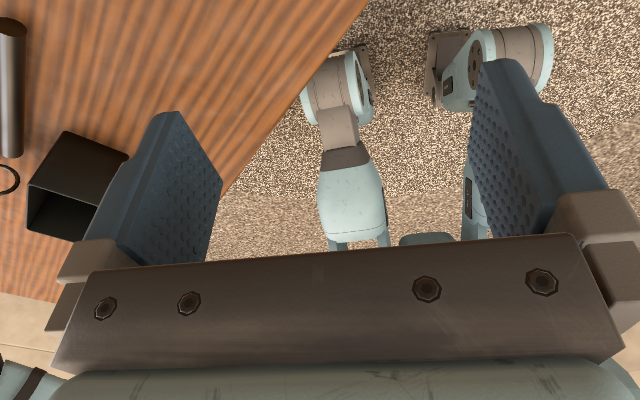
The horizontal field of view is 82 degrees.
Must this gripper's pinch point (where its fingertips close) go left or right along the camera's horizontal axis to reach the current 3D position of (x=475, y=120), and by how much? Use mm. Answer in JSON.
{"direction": "right", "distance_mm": 47}

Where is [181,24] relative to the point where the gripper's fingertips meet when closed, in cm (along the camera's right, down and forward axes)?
(-15.1, -16.3, 26.4)

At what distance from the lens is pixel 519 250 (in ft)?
0.205

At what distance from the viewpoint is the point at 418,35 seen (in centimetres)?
113.6

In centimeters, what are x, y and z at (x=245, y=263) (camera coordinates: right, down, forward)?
(-1.5, 1.2, 7.2)

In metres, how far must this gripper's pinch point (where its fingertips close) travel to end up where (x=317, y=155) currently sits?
1.441

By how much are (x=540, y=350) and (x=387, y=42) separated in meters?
1.232

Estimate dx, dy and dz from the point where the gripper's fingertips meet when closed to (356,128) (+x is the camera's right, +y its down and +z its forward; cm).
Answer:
(7.6, -13.1, 66.8)

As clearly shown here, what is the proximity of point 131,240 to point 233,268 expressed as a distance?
0.038 m

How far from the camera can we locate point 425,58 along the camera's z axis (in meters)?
1.196

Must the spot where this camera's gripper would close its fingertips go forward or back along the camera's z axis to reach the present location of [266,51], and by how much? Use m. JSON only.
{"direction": "forward", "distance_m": 0.286}

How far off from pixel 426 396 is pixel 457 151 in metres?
1.586

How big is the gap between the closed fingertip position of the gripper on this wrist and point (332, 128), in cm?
63.4

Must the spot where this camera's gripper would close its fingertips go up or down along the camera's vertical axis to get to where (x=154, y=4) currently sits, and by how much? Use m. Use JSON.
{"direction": "up", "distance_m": 0.176}

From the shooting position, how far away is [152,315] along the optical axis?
69 millimetres

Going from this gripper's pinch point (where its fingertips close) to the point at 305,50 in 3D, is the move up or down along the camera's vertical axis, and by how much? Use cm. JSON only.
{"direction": "up", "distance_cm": 14.4}

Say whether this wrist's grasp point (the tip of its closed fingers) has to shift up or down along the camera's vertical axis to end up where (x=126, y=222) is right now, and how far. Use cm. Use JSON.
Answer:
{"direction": "down", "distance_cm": 3.0}

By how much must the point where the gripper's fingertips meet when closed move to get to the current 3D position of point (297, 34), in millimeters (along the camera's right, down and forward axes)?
(-28, -155, 269)

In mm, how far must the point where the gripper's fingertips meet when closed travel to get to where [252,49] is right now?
329

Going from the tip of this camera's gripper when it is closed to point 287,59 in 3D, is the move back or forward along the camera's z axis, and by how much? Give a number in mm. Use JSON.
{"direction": "forward", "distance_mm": 293}
